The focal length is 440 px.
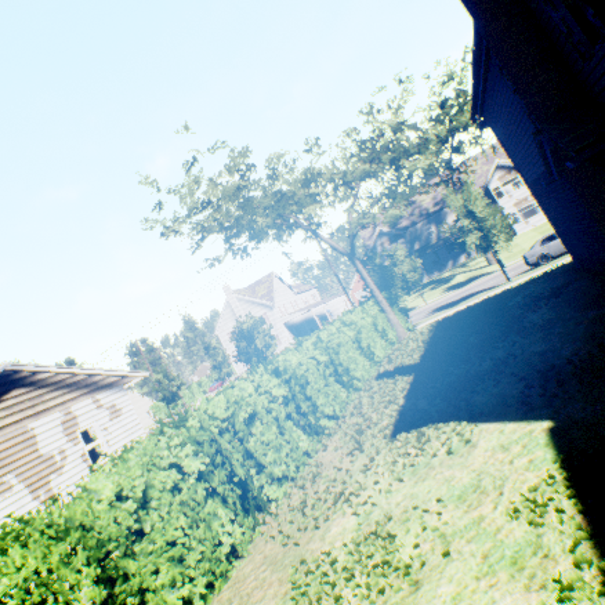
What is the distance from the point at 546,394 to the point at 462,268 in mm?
45734

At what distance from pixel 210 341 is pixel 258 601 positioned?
150 feet

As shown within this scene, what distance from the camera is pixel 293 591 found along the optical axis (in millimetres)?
5716

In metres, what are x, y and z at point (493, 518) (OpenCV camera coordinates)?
(2.08, 2.39, 5.33)

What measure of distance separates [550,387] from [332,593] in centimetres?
507

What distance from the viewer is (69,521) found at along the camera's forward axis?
205 inches

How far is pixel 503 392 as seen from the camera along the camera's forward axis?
890 cm

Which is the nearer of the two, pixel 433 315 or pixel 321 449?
pixel 321 449

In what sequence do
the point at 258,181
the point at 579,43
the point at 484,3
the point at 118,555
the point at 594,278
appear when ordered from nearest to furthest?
the point at 118,555 < the point at 579,43 < the point at 484,3 < the point at 594,278 < the point at 258,181

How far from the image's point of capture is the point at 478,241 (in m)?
29.1

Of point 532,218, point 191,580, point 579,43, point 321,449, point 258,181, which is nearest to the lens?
point 191,580

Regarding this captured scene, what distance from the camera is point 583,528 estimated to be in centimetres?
456

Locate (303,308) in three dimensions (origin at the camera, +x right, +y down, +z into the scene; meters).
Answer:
(-0.28, 0.82, 67.36)

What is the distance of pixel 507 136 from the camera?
15.9m

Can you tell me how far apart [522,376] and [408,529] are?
4.53 metres

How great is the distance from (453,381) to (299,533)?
18.5 ft

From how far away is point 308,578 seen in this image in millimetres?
5861

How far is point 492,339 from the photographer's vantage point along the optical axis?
13508 mm

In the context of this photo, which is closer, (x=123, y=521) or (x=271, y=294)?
(x=123, y=521)

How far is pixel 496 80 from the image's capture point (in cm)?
1301

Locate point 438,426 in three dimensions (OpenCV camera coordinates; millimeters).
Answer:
(2456, 2273, 8673)

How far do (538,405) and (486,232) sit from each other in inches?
961

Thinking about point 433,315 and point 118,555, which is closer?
point 118,555
